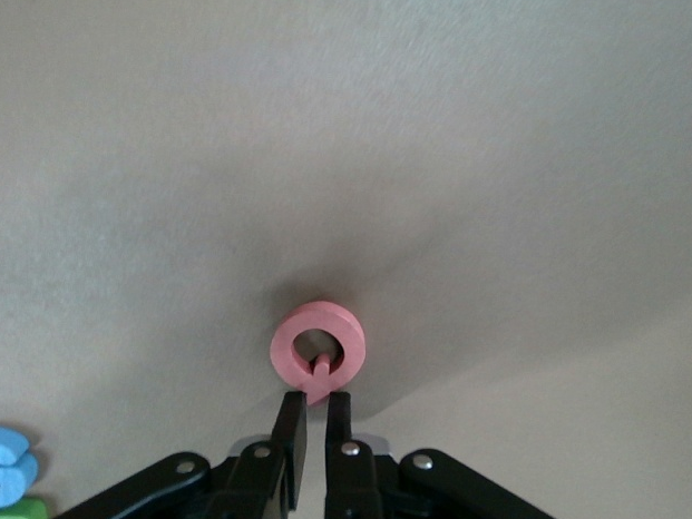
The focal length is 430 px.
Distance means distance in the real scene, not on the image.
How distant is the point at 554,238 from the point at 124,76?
0.15 m

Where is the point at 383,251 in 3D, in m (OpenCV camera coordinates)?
(0.013, -0.003, 0.146)

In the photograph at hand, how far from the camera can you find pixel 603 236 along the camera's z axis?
0.483 ft

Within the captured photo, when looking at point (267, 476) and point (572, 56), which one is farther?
point (572, 56)

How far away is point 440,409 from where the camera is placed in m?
0.17

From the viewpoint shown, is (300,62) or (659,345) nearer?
(300,62)

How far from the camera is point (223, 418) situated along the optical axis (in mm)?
163

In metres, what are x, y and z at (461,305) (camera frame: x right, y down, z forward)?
(0.041, 0.016, 0.153)

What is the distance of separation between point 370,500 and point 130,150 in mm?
120

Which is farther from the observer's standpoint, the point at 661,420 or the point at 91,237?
the point at 661,420

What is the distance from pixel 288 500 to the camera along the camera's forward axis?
0.395ft

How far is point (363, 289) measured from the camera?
15.0 centimetres

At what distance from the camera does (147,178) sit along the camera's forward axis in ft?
0.45

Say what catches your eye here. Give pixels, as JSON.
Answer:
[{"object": "pink ring letter", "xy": [318, 351]}]

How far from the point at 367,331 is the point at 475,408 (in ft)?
0.18

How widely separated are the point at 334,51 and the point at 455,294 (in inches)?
3.48

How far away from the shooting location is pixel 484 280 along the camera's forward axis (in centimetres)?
15.0

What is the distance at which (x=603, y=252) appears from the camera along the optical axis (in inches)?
5.85
